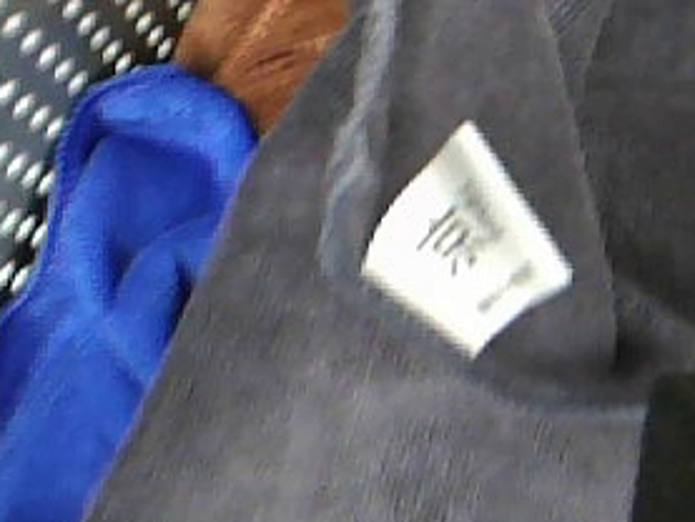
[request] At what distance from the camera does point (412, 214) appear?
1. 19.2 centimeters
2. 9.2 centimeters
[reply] 1
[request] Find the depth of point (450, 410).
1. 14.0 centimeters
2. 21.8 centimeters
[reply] 2
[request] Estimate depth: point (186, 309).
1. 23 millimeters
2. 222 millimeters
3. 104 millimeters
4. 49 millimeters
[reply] 2
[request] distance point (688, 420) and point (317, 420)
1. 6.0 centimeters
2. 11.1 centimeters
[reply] 2
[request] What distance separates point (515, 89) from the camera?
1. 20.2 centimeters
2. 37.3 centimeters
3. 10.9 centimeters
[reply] 1
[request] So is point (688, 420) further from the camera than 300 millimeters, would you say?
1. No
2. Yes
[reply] 1
